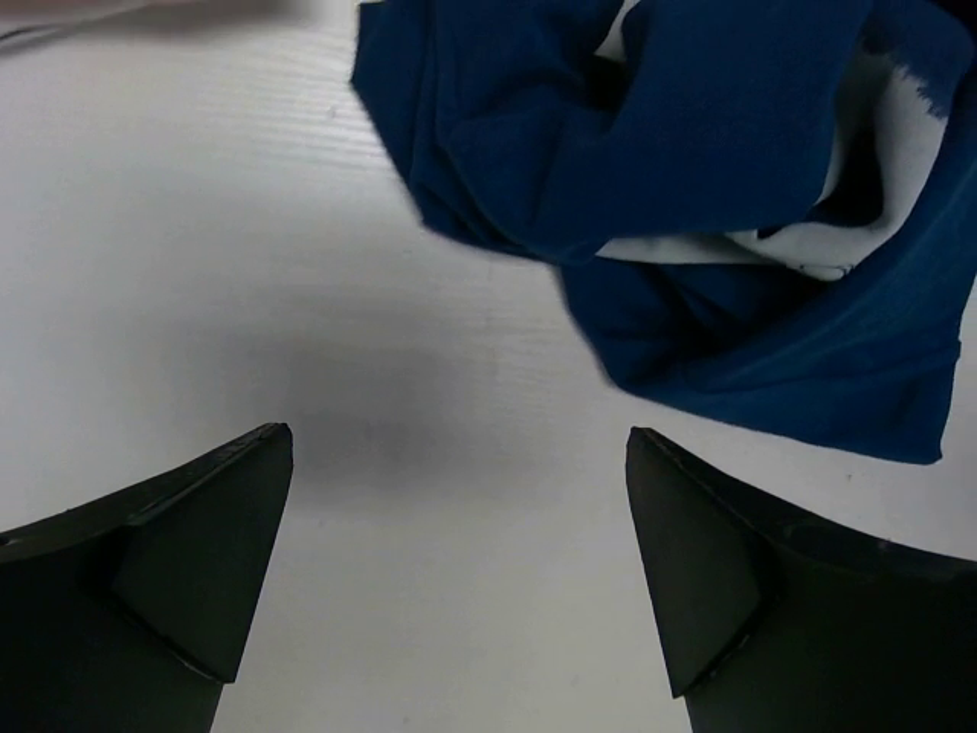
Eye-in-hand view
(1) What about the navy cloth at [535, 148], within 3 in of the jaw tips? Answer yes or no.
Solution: no
